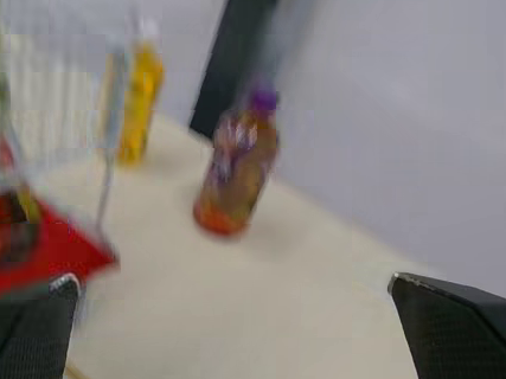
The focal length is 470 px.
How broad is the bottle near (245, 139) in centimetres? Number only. 5.7
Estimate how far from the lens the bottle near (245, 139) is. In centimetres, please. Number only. 41.1
